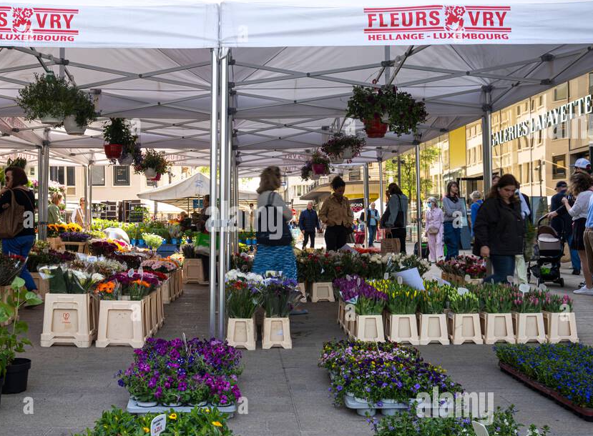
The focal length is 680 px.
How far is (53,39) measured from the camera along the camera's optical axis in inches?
223

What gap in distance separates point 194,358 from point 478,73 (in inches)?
208

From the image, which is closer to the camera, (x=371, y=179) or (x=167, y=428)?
(x=167, y=428)

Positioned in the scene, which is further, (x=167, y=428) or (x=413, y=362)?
(x=413, y=362)

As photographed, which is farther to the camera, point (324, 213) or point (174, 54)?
point (324, 213)

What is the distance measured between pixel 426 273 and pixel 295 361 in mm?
2607

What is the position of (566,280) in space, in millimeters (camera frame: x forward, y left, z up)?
(13835, -5293, -1244)

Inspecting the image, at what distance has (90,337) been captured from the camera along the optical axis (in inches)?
277

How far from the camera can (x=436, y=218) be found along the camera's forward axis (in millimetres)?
16020

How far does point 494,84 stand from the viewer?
34.0 feet

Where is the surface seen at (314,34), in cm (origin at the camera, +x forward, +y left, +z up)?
(588, -14, 154)

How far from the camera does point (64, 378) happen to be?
556 cm

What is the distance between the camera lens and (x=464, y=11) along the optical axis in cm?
599

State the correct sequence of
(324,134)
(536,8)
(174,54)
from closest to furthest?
(536,8) < (174,54) < (324,134)

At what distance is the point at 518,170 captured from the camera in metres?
20.1

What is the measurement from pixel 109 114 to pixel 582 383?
26.9 ft

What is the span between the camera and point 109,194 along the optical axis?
159 feet

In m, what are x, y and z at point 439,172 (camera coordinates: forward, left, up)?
(40.32, -8.19, 2.58)

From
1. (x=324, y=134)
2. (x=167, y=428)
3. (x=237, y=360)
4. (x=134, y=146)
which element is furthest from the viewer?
(x=324, y=134)

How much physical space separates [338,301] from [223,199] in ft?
10.4

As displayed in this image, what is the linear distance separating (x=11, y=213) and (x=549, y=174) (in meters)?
14.2

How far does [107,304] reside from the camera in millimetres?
6945

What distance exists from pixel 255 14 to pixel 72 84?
3999mm
